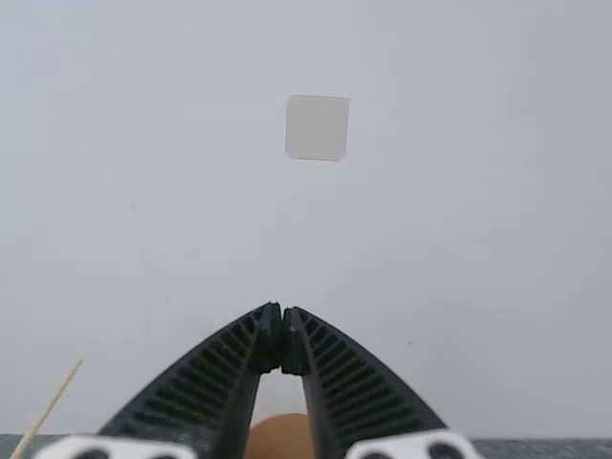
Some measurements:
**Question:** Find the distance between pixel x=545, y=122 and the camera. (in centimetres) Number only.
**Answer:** 38.6

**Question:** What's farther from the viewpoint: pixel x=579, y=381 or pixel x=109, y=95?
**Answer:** pixel x=579, y=381

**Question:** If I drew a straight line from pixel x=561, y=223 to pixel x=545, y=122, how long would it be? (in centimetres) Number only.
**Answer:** 9.9

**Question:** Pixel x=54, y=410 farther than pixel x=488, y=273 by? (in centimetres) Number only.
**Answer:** 7.9

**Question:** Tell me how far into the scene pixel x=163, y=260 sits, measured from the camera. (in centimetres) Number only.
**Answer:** 44.2

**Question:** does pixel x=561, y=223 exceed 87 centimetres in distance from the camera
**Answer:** no

